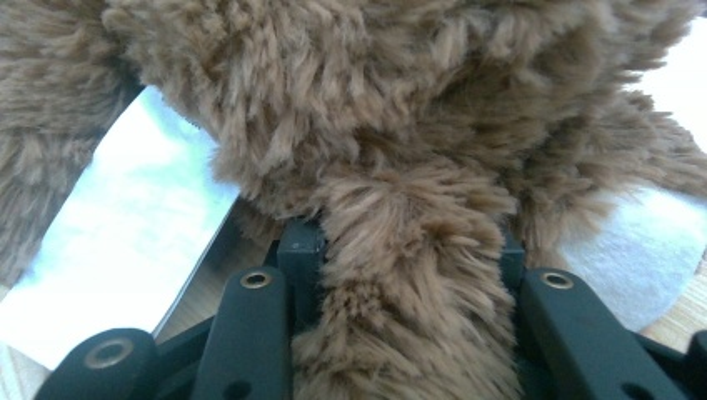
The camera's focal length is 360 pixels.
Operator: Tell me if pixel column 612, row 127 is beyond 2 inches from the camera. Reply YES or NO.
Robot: YES
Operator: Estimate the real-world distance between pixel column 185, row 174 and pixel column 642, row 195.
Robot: about 4 inches
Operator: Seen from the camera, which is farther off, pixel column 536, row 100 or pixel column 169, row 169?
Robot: pixel column 169, row 169
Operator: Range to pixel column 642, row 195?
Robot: about 3 inches
